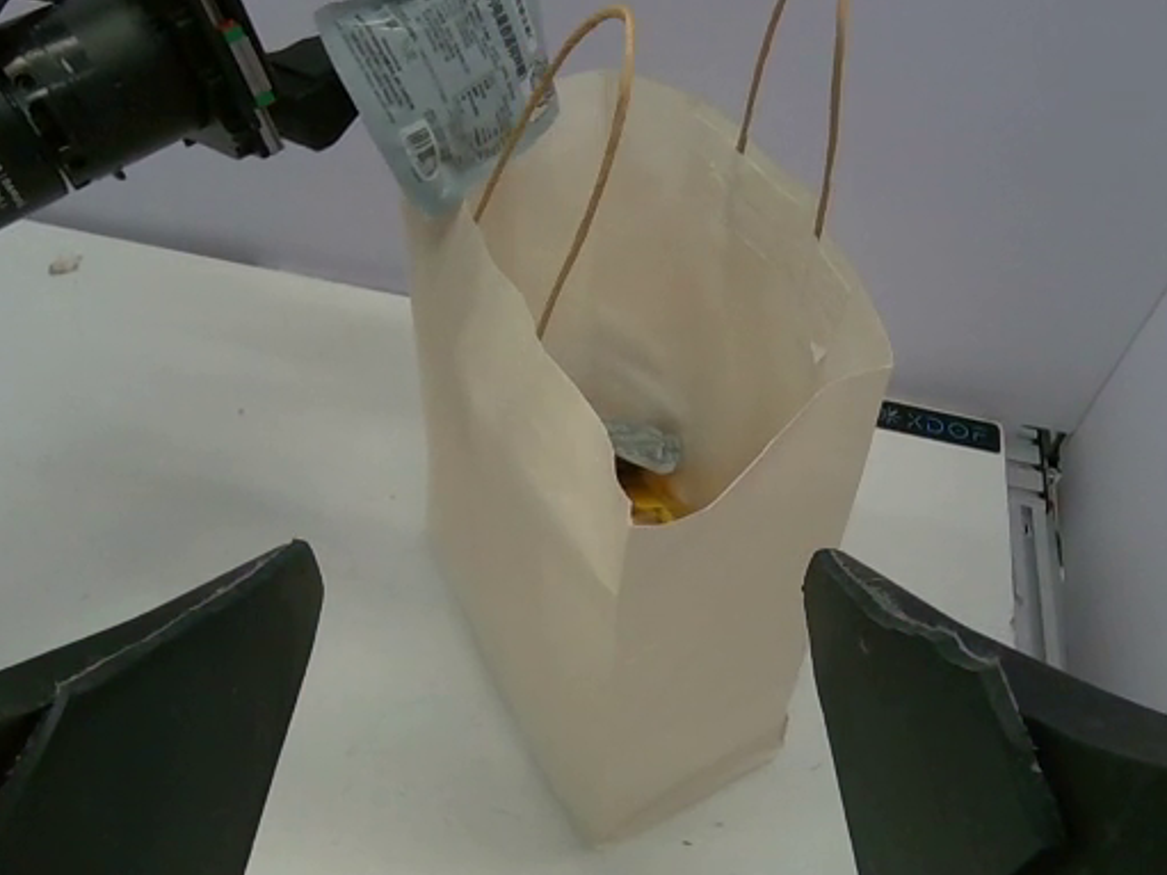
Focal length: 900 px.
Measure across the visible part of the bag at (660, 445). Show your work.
True size ≈ 49.8 cm
Opposite edges: (610, 10), (701, 795)
Size in pixels = sqrt((701 - 610)^2 + (795 - 10)^2) = 790 px
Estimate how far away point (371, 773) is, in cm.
52.0
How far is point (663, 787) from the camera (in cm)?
46.4
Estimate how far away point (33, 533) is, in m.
0.617
